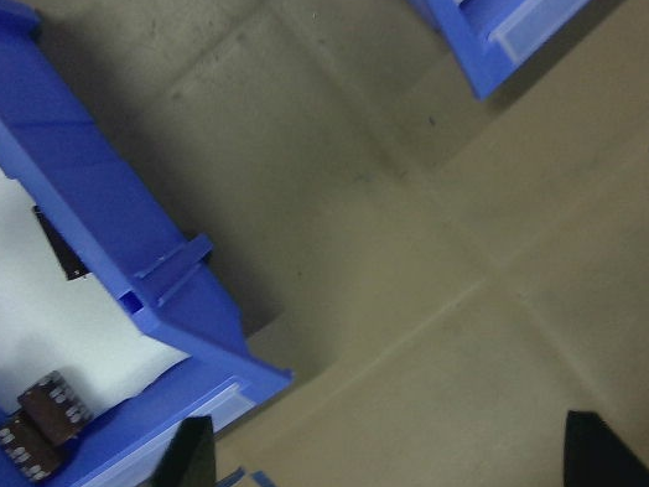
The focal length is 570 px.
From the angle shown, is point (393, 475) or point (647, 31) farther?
point (393, 475)

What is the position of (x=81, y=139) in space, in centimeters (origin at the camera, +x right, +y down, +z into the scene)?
(-15.0, -6.4, 35.7)

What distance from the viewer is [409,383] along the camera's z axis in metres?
0.43

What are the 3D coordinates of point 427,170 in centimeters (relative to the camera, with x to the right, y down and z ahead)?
(7.3, -5.1, 39.9)

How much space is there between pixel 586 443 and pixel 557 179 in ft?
0.98

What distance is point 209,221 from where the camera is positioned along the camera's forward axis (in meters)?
0.41

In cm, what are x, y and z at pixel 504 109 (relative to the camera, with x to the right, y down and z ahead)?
(12.4, -9.2, 38.7)

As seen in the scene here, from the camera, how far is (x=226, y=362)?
13.27 inches

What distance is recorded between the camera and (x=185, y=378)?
15.89 inches

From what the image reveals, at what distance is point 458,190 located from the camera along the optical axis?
1.315 ft

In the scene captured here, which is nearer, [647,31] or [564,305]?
[647,31]

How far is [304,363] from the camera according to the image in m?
0.43

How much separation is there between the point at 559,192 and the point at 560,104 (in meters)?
0.06

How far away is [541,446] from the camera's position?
0.44m

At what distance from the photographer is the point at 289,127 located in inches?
15.65

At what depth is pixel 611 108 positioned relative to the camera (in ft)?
1.26

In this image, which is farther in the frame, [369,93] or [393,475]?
[393,475]

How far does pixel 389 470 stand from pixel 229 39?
0.34 metres

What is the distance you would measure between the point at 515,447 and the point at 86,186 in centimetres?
35.8

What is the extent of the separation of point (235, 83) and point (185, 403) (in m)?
0.22

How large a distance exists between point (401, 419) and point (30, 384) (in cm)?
26.9
